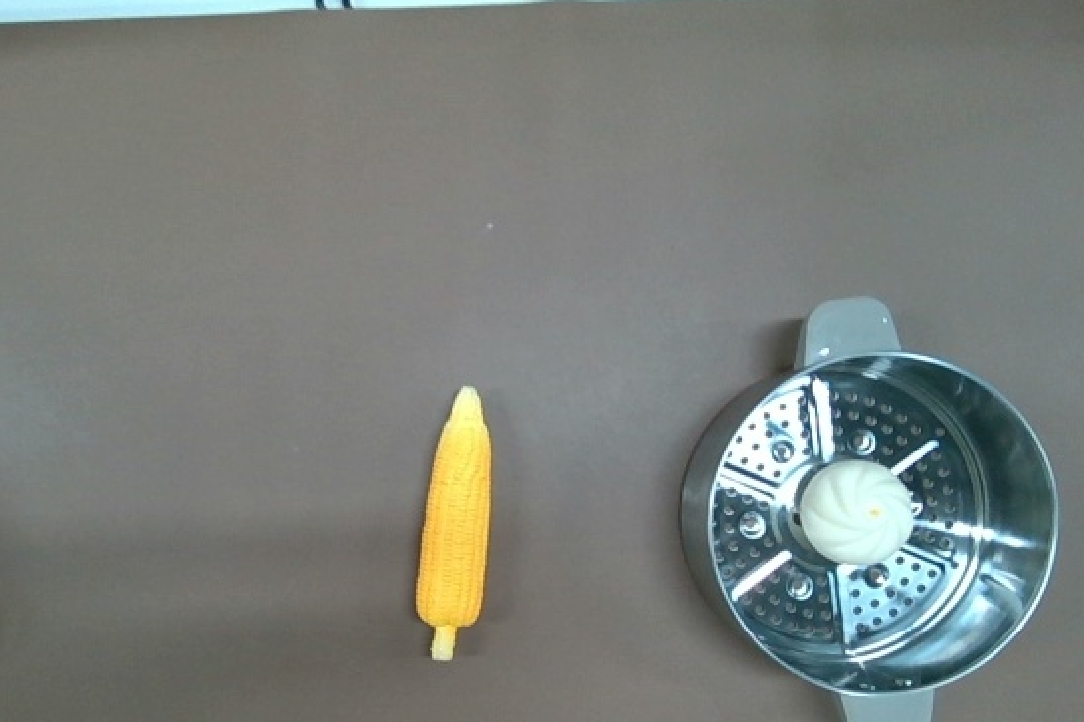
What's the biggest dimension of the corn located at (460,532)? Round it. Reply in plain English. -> Best guess, 8 inches.
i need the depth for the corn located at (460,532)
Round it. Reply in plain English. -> 22 inches or so.
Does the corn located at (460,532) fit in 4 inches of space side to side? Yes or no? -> Yes.
